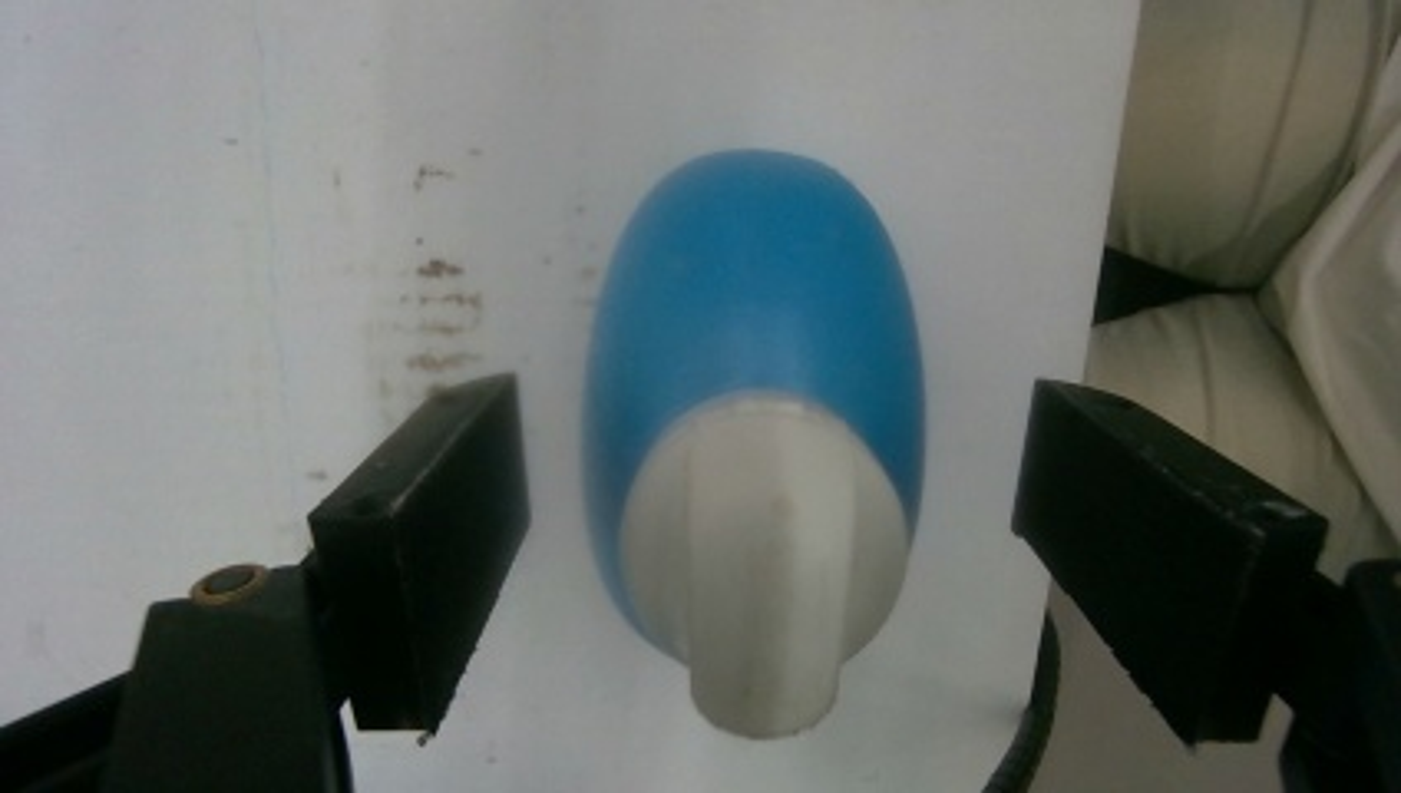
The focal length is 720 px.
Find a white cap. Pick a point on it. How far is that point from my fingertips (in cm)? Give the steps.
Where the fingertips would meet: pixel (762, 444), depth ≈ 11.4 cm
White cap: pixel (764, 536), depth ≈ 7.4 cm
Forward = object depth - fingertip depth = 7.4 - 11.4 = -4.0 cm
Right of the fingertips ≈ -0.3 cm
Down from the fingertips ≈ 0.7 cm
Straight-line distance = √(forward² + right² + down²) = √((-4.0)² + (-0.3)² + 0.7²) = 4.1 cm
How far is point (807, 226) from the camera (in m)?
0.10
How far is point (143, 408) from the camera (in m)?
0.28
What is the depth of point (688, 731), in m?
0.30
